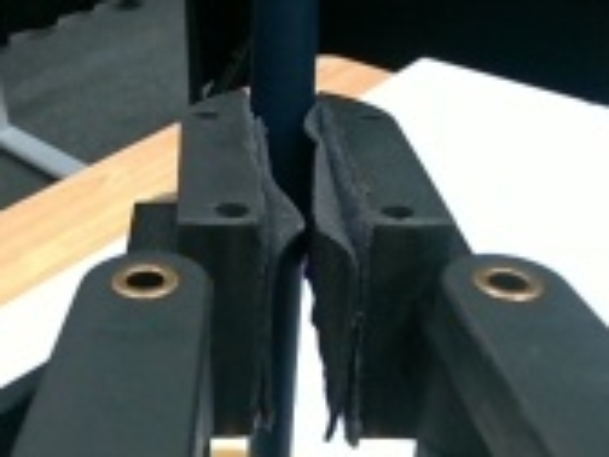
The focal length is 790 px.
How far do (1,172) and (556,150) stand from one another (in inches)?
61.17

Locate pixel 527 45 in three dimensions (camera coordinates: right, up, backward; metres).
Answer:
(0.245, 0.205, -0.895)

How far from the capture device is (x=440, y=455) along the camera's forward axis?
86mm

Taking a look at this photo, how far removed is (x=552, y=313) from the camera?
0.075m

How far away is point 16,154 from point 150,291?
1.909m

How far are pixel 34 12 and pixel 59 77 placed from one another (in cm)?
38.9

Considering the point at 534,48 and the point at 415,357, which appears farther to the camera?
the point at 534,48

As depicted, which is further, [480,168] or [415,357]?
[480,168]

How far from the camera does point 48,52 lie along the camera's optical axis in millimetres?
2528

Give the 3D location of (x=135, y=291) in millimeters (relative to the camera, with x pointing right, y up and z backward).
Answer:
(-16, -6, -74)

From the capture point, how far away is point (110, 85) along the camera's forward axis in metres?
2.313

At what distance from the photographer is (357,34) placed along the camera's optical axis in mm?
1085

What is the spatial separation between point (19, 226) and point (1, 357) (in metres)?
0.133

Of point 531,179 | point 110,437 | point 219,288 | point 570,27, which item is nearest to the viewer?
point 110,437

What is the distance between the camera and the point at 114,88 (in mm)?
2280

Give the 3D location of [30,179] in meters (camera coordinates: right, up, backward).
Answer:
(-0.637, 0.114, -1.773)

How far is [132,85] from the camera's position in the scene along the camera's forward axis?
2317 millimetres

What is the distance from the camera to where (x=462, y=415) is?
0.080 meters

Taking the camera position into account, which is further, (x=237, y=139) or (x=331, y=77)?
(x=331, y=77)

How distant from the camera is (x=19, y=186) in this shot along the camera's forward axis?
1741mm

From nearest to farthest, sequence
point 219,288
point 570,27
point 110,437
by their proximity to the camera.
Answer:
1. point 110,437
2. point 219,288
3. point 570,27

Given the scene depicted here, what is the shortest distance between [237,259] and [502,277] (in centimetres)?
2.7

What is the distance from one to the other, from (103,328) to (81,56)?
2.589 metres
